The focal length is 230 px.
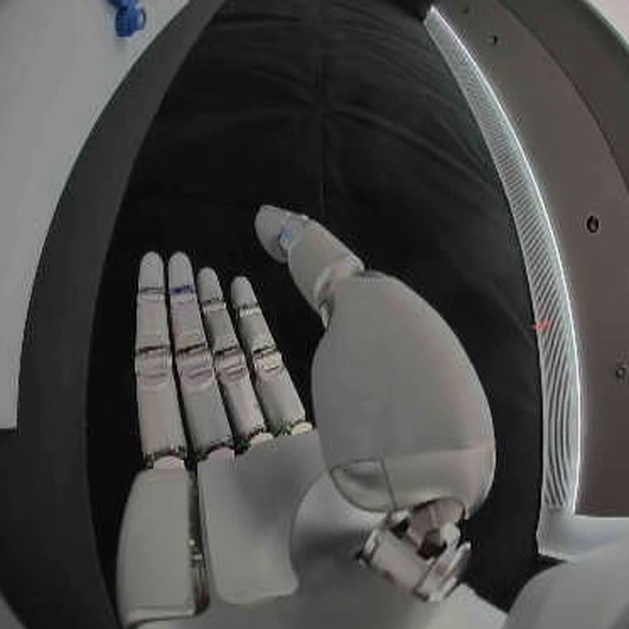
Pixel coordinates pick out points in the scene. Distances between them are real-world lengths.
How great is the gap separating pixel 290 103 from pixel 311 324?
0.671 m

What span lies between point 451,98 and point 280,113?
1343 millimetres

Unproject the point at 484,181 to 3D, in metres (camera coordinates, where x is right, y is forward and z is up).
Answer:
(1.044, 1.065, 0.636)

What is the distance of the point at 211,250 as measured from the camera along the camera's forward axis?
0.556 meters

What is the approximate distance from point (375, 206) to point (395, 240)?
119mm

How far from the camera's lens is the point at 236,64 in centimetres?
67.3

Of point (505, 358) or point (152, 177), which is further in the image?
point (505, 358)

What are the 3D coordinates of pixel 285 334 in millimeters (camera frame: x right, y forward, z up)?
(-74, 586, -42)

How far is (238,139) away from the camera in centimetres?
62.8

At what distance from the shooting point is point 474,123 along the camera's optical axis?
119.8cm

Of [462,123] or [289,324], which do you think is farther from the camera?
[462,123]

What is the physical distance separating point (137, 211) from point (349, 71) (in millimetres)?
1051

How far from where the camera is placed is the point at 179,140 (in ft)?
1.850

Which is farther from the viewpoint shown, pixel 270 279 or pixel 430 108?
pixel 430 108

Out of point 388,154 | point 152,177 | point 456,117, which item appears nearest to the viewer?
point 152,177

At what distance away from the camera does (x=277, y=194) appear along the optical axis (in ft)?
2.102

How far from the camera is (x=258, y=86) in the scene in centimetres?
68.4

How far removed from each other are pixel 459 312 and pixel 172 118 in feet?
3.945

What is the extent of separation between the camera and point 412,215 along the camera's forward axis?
0.800 metres

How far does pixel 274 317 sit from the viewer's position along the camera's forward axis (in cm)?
58.2

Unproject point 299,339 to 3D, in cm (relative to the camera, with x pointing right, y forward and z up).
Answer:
(-4.0, 59.5, -5.3)

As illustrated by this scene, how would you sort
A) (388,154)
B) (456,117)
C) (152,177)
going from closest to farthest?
(152,177), (388,154), (456,117)

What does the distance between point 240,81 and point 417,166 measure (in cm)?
79.2
